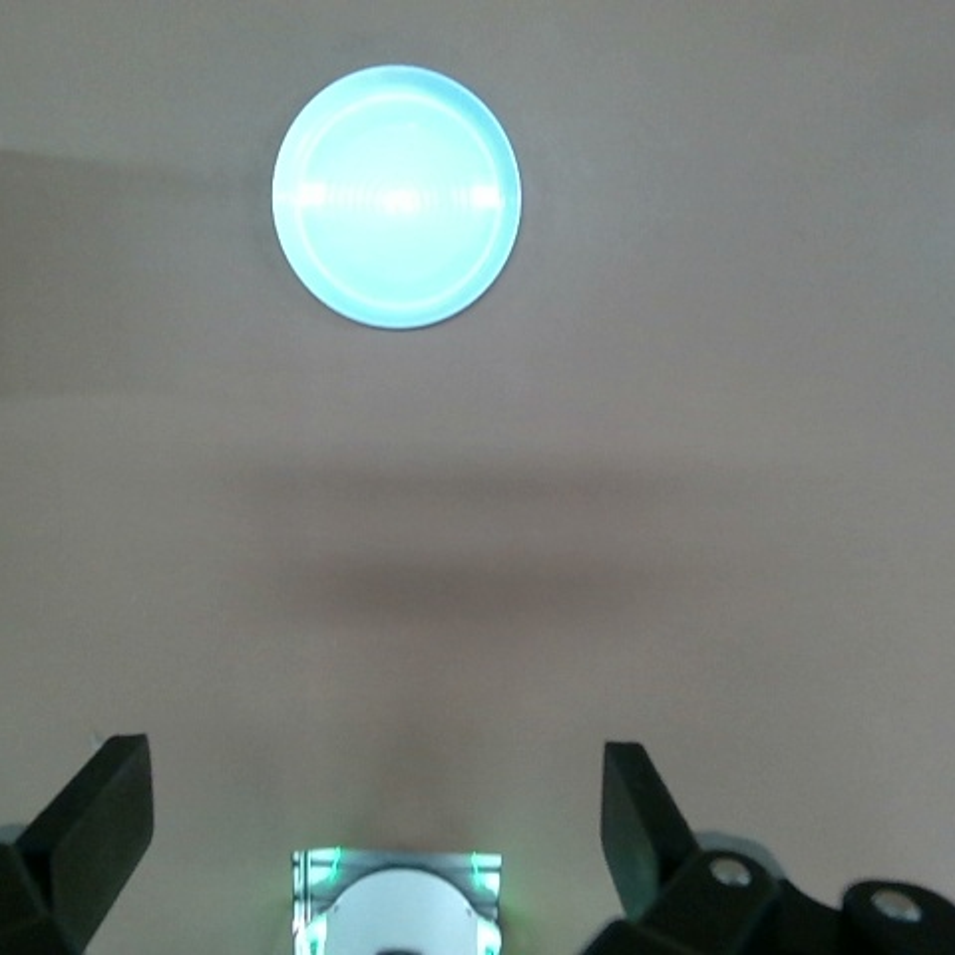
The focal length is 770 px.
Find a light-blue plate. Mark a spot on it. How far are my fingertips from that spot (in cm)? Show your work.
Where the fingertips would meet: at (384, 761), depth ~ 16.4 cm
Light-blue plate: at (396, 193), depth ~ 58.0 cm
Forward = object depth - fingertip depth = 58.0 - 16.4 = 41.6 cm
Right of the fingertips ~ -1.8 cm
Down from the fingertips ~ -27.6 cm
Total distance = sqrt(forward**2 + right**2 + down**2) = sqrt(41.6**2 + (-1.8)**2 + (-27.6)**2) = 50.0 cm
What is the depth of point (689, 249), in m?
0.592
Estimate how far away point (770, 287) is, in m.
0.598
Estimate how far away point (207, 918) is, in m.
0.740
